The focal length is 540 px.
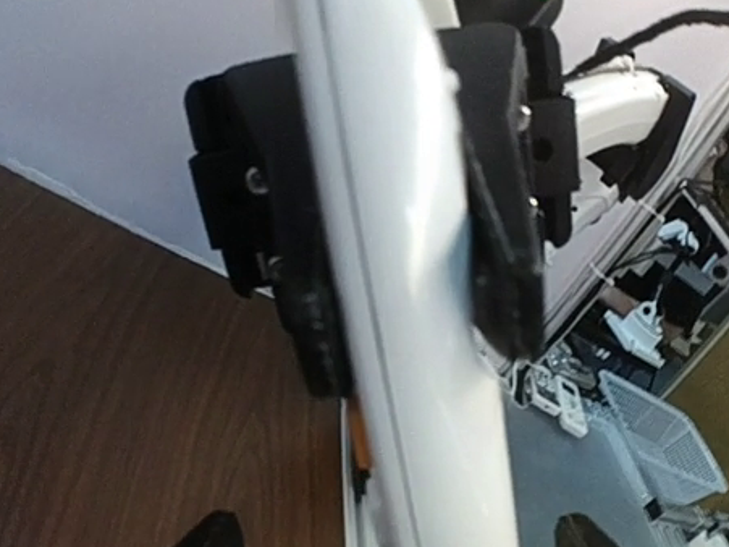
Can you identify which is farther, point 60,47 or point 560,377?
point 560,377

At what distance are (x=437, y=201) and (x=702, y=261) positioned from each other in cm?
84.2

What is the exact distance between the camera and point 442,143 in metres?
0.061

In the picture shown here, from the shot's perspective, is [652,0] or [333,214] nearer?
[333,214]

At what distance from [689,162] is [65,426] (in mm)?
760

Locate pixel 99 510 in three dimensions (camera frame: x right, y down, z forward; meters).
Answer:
(-0.184, 0.163, 0.322)

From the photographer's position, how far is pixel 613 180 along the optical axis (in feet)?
1.400

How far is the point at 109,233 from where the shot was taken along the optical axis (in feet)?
1.875

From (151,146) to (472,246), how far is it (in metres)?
0.632

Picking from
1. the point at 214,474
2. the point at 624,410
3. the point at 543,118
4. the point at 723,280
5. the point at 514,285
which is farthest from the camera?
the point at 624,410

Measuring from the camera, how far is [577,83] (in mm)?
319

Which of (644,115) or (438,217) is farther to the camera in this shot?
(644,115)

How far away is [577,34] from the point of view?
568 millimetres

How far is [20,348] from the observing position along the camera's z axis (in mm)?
385

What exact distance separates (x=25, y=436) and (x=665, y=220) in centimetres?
77.5

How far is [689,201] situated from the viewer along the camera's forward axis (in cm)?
63.9

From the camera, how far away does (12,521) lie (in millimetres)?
276

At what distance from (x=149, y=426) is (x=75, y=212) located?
0.295m

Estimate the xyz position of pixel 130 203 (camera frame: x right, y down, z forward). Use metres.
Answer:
(-0.298, -0.087, 0.645)

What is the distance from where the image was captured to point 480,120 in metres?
0.078

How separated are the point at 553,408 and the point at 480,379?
77.8 centimetres

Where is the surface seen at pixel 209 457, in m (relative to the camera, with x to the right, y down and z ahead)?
(-0.127, 0.149, 0.416)

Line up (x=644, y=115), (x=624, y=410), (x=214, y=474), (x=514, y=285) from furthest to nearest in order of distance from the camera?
(x=624, y=410), (x=214, y=474), (x=644, y=115), (x=514, y=285)
